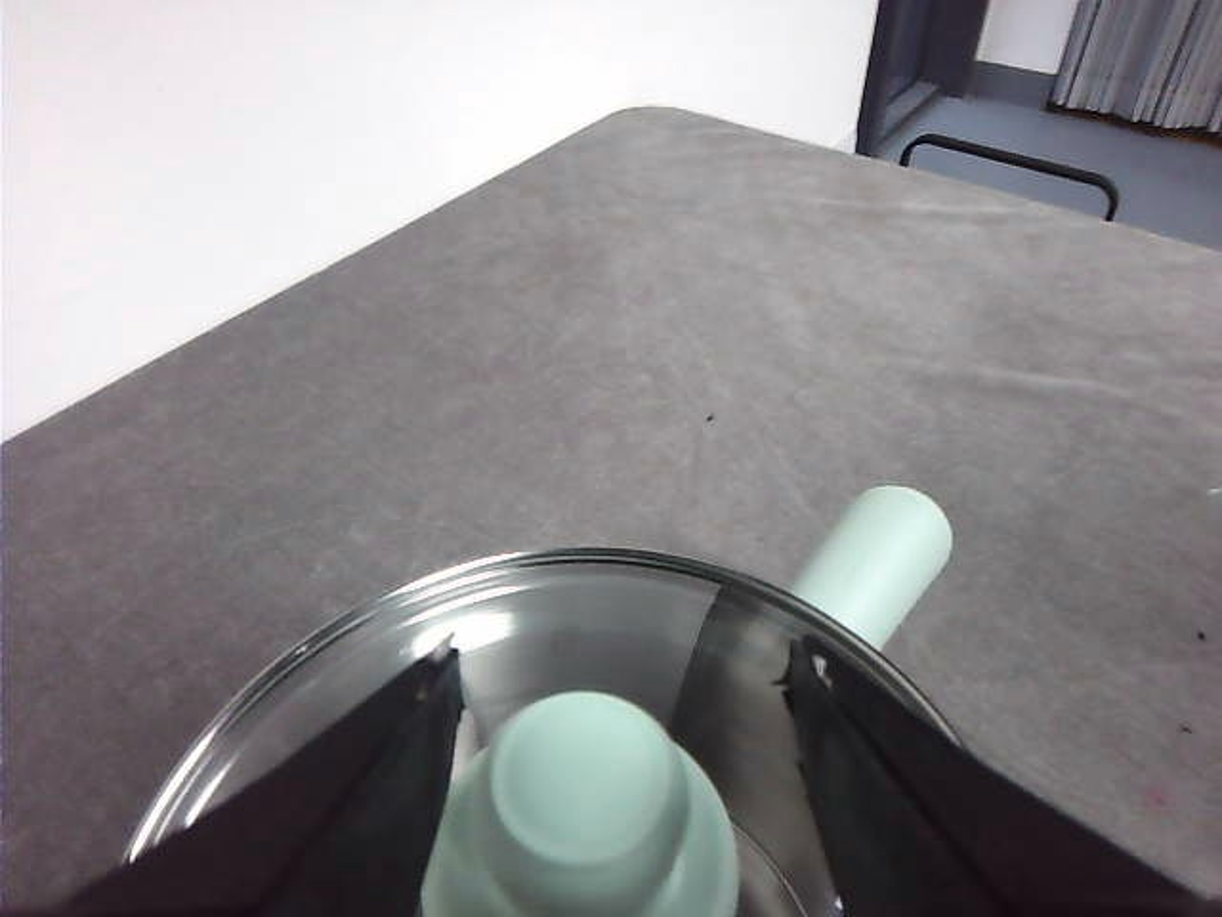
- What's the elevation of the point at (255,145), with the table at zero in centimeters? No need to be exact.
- Approx. 9 cm.
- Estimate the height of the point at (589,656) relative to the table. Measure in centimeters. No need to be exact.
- Approx. 12 cm.
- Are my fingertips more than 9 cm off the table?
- Yep.
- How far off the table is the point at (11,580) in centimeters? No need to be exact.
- Approx. 0 cm.
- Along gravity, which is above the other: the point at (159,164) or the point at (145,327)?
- The point at (159,164).
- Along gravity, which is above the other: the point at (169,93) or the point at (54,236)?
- The point at (169,93).
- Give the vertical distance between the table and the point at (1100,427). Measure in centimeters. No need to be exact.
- Approx. 0 cm.
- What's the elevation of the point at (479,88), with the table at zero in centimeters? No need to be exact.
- Approx. 7 cm.
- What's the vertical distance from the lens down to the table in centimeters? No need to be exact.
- Approx. 30 cm.
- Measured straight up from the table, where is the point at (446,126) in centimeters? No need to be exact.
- Approx. 5 cm.
